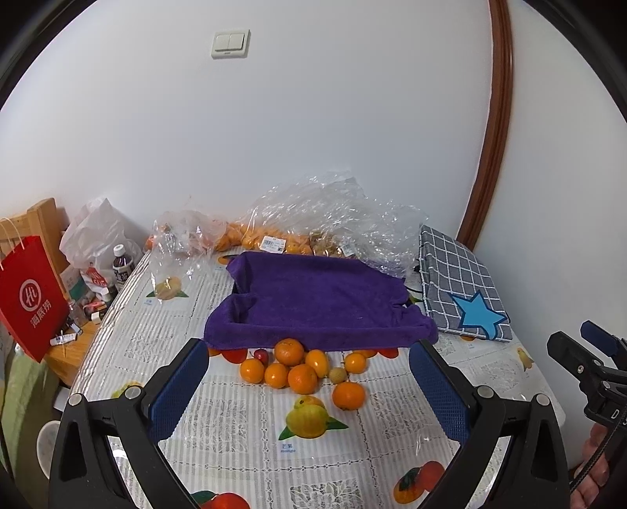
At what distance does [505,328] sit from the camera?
0.406 m

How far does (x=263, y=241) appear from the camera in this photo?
0.564 metres

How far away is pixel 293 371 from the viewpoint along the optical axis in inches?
11.51

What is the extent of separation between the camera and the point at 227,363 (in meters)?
0.315

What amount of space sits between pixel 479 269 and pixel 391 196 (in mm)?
335

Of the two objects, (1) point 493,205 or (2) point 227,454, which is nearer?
(2) point 227,454

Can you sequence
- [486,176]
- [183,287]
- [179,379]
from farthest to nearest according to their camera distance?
[486,176] > [183,287] > [179,379]

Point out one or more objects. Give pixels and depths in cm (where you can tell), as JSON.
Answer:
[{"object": "red paper bag", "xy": [31, 296]}, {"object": "blue star", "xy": [481, 315], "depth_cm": 44.2}, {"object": "purple towel", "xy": [314, 302], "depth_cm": 45.0}, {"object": "small pale fruit", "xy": [337, 376], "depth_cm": 30.9}, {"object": "bottle", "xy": [121, 267], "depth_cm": 44.5}]

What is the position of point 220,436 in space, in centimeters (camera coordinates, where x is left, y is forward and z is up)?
(10.6, 22.3, -19.4)

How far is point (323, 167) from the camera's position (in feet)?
1.932

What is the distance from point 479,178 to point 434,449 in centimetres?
78.5

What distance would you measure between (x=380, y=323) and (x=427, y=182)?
1.598 feet

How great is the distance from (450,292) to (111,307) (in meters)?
0.733

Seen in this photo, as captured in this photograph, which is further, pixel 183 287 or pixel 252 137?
pixel 252 137

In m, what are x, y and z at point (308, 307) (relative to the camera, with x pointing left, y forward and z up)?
(0.003, 0.436, -0.063)

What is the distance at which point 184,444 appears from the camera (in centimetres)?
20.2

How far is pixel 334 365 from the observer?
34.4 centimetres

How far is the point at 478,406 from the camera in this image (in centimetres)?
5.7
